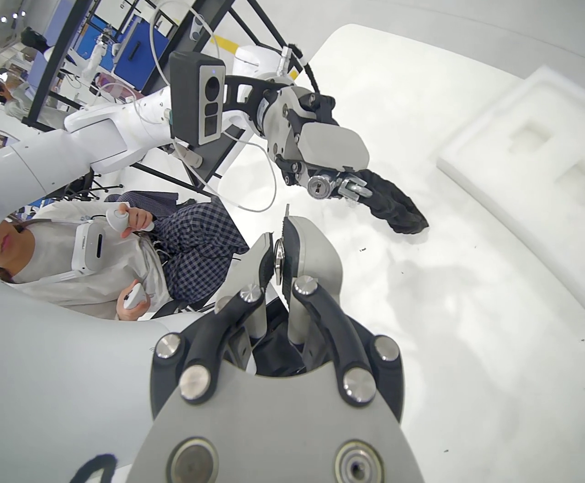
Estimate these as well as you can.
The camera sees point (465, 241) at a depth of 33cm.
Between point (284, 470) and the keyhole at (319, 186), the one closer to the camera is point (284, 470).
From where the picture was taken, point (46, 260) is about 62cm away.
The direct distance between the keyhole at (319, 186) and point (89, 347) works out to 36cm.
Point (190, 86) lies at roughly 16cm from the camera.
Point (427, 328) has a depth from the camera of 34cm.
